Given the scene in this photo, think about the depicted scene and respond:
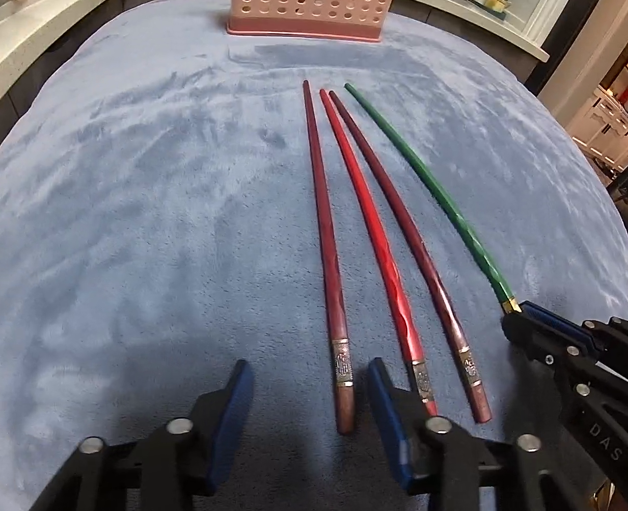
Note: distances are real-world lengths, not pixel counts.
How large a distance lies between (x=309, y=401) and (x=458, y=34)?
3.470 feet

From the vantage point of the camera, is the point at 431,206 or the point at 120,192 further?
the point at 431,206

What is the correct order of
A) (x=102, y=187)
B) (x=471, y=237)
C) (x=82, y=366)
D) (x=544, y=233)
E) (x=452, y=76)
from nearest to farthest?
(x=82, y=366), (x=102, y=187), (x=471, y=237), (x=544, y=233), (x=452, y=76)

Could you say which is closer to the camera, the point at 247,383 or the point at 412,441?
the point at 412,441

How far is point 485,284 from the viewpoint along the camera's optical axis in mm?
161

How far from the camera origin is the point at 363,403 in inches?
4.71

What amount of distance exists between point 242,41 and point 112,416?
334 millimetres

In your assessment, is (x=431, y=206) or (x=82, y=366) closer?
(x=82, y=366)

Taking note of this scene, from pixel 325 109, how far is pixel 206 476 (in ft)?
0.73

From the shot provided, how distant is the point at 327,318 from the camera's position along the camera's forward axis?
0.14 metres

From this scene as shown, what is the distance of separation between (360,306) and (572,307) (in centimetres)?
16.6

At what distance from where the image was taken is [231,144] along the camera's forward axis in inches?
6.89

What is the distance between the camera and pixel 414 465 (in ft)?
0.20

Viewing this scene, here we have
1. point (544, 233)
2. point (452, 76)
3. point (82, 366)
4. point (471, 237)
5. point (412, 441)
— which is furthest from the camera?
point (452, 76)

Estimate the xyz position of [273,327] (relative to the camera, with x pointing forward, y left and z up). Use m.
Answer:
(0.129, 0.017, -0.030)

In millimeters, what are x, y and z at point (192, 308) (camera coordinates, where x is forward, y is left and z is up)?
(125, 52, -22)

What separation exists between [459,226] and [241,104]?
0.540ft

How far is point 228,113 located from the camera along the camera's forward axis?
190 millimetres

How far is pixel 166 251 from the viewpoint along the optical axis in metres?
0.13

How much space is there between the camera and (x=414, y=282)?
0.500ft

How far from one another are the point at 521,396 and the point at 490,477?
10.1cm

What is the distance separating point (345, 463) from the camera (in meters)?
0.11

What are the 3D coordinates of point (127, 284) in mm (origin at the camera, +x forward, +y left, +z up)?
(124, 85, -11)
